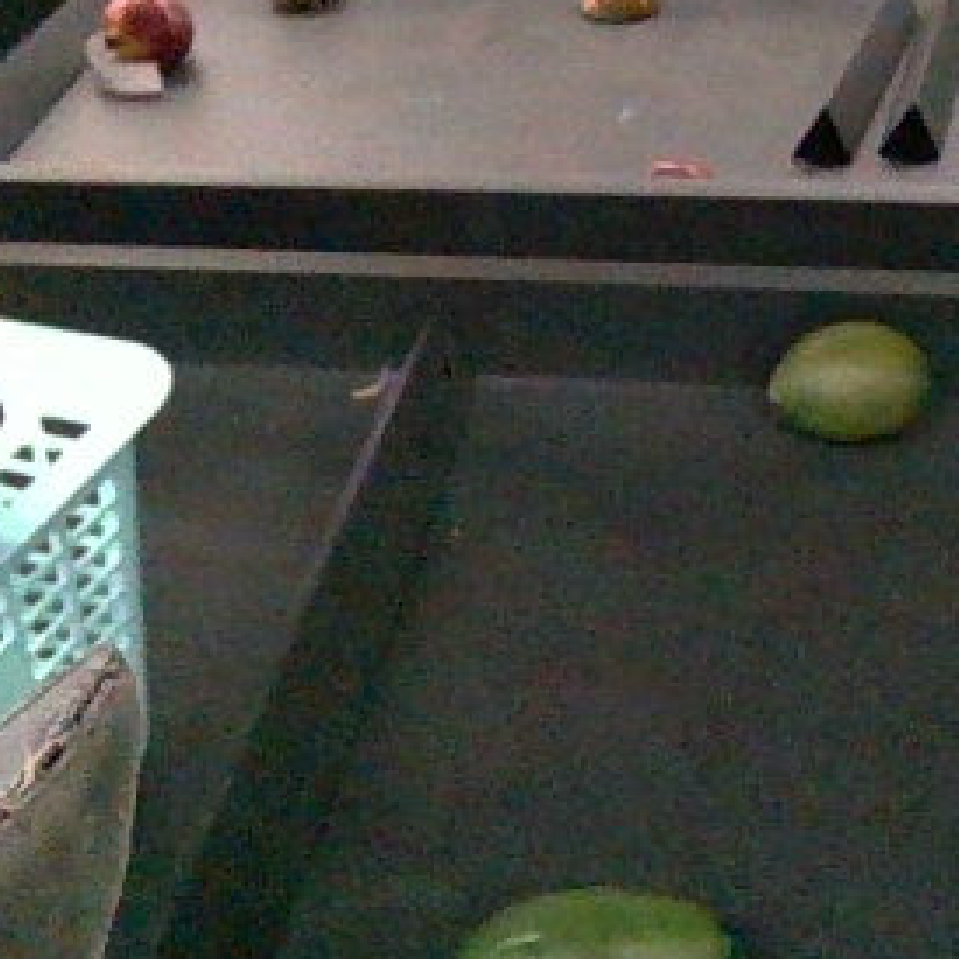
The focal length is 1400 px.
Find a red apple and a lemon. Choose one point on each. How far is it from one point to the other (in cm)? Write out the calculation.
Red apple: pixel (148, 26), depth ≈ 121.2 cm
Lemon: pixel (848, 379), depth ≈ 77.8 cm
Difference across the image ≈ 61.6 cm
Depth difference = 121.2 − 77.8 = 43.4 cm
Straight-line distance = √(difference across the image² + depth difference²) = √(61.6² + 43.4²) = 75.4 cm
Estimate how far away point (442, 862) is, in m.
0.56
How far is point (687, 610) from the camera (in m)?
0.69
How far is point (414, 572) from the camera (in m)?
0.72
